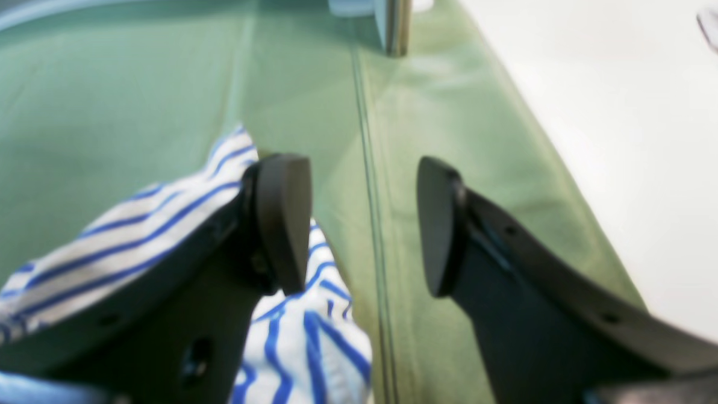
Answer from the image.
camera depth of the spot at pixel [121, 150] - 304 millimetres
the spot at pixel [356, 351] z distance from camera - 189 millimetres
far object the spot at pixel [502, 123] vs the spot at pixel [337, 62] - the spot at pixel [337, 62]
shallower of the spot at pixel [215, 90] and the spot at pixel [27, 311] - the spot at pixel [27, 311]
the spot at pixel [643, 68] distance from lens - 344 millimetres
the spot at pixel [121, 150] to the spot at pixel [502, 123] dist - 350 millimetres
